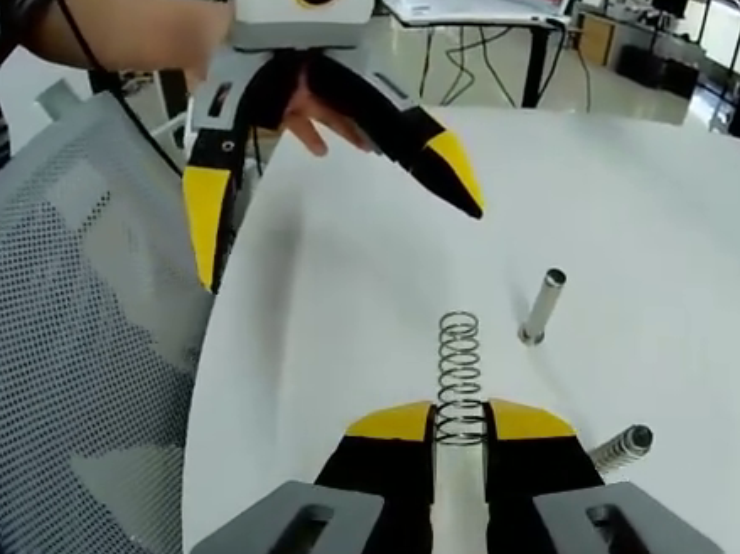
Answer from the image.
The surface at (439, 472) is how far from the camera? A rough figure will do. Roughly 160 millimetres from the viewpoint.
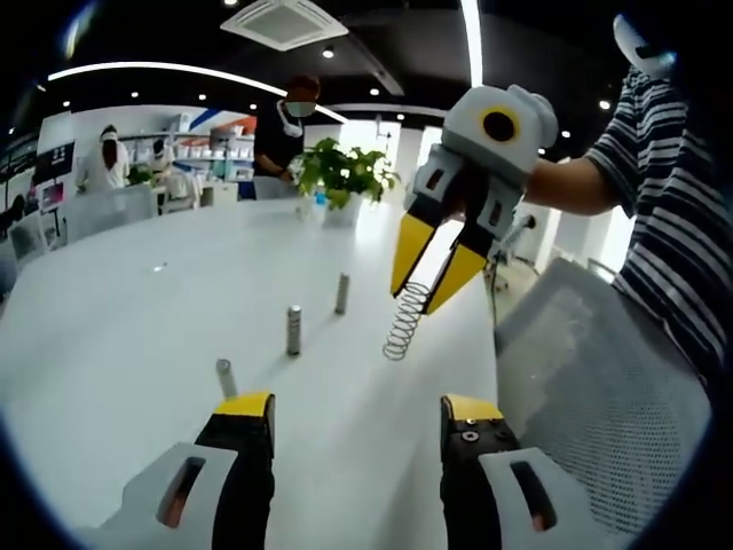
The surface at (199, 201) is how far from the camera? A rough figure will do. Roughly 2335 millimetres from the viewpoint.
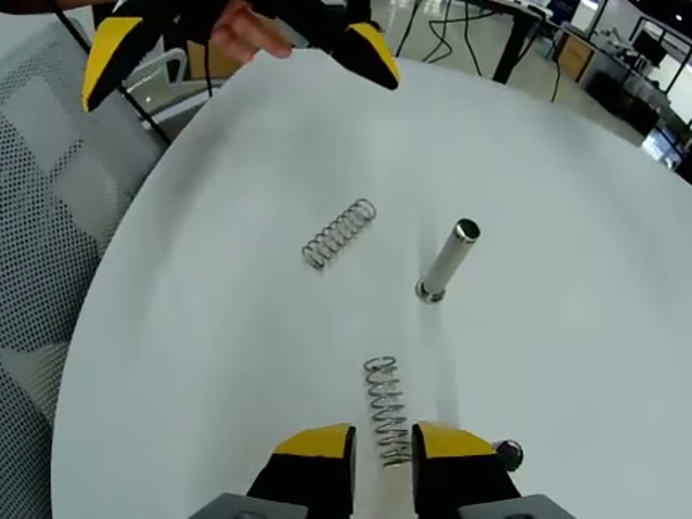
The surface at (173, 436) is how far from the camera? A rough figure will do. Roughly 116 millimetres from the viewpoint.
